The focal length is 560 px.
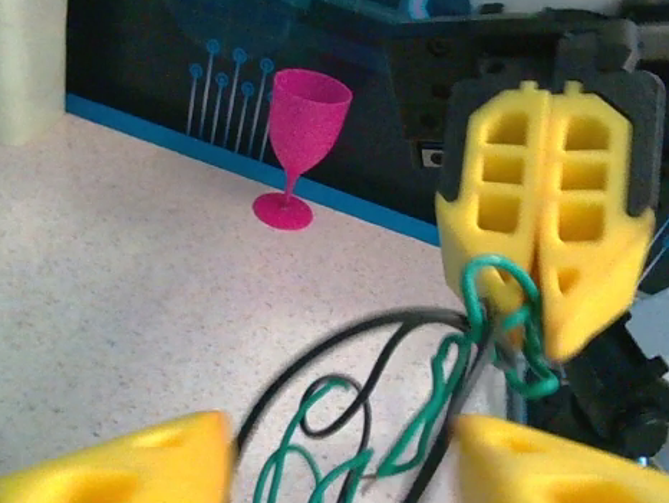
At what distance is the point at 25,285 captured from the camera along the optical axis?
50.2 cm

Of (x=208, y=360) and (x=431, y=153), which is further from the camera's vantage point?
(x=208, y=360)

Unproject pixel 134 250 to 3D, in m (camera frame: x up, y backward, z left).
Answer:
(0.001, -0.572, 0.205)

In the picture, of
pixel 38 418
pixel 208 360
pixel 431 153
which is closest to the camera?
pixel 431 153

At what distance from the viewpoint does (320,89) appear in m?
0.615

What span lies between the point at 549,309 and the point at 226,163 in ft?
2.192

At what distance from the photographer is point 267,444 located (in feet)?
1.454

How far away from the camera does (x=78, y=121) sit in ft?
2.387

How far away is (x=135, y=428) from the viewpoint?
0.426 m

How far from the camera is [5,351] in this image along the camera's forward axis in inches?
17.55

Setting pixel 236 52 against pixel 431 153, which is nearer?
pixel 431 153

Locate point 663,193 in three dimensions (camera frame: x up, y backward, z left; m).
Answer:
(0.019, -0.178, -0.106)

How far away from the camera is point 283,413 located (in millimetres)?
470

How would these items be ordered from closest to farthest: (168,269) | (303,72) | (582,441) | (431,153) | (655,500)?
1. (655,500)
2. (431,153)
3. (582,441)
4. (168,269)
5. (303,72)

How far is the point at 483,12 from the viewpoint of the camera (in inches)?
6.65

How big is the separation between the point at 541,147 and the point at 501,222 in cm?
2.1

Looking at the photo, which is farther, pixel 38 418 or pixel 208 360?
pixel 208 360

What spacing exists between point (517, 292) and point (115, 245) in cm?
51.5

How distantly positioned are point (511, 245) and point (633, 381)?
0.331 m

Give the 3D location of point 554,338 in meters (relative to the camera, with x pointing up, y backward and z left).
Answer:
(-0.019, -0.126, -0.049)

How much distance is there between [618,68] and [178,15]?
66.1 cm

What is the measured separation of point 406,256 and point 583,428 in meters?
0.296

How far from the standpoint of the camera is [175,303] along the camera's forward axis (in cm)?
53.0
